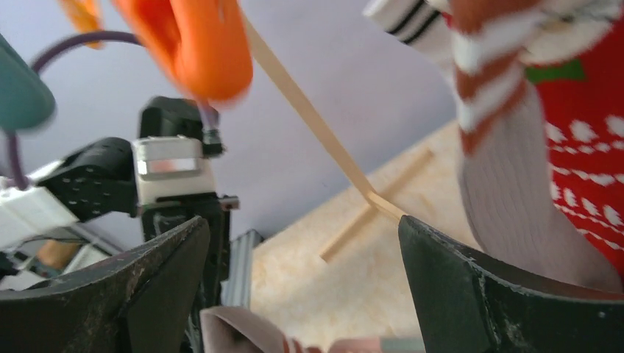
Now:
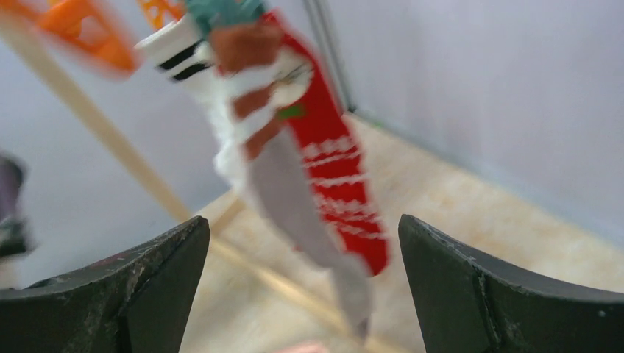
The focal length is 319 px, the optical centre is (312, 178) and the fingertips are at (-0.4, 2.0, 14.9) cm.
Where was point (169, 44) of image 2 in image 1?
[397, 3]
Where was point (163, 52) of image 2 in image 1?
[391, 15]
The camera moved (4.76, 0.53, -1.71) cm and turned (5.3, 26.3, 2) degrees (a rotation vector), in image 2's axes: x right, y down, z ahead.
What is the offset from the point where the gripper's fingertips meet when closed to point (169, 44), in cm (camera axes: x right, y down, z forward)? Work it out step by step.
Same point in image 1: (397, 3)
Lens distortion: small
Without the rotation = (397, 3) rotated by (-5.3, -26.3, -2) degrees = (242, 41)
Disparity in x = 242 - 169 = 73 px
Pixels from centre = 242 - 312 = -70 px
Depth = (focal length * move right - pixels from centre * move ahead) / disparity = (319 * 4.76 - (-70) * (-1.71)) / 73 = (1518.44 - 119.7) / 73 = 1398.74 / 73 = 19.2 cm
Right of the camera ~ -8.7 cm
Down from the camera ~ -8.2 cm
Offset = (right, down, depth) - fingertips = (-8.7, -8.2, 19.2) - (-0.4, 2.0, 14.9) = (-8.3, -10.2, 4.3) cm
Would the fingertips close on that exact spot? no
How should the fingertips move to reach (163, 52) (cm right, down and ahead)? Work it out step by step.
Same point in image 1: (391, 15)
Lens distortion: small
Without the rotation = (391, 15) rotated by (-5.3, -26.3, -2) degrees = (237, 51)
Disparity in x = 237 - 163 = 74 px
Pixels from centre = 237 - 312 = -75 px
Depth = (focal length * move right - pixels from centre * move ahead) / disparity = (319 * 4.76 - (-75) * (-1.71)) / 74 = (1518.44 - 128.25) / 74 = 1390.19 / 74 = 18.8 cm
Right of the camera = (x - centre x) * depth / focal length = (163 - 312) * 18.8 / 319 = -8.8 cm
Down from the camera = (y - centre y) * depth / focal length = (52 - 178) * 18.8 / 319 = -7.4 cm
Offset = (right, down, depth) - fingertips = (-8.8, -7.4, 18.8) - (-0.4, 2.0, 14.9) = (-8.4, -9.4, 3.9) cm
Would the fingertips close on that exact spot? no
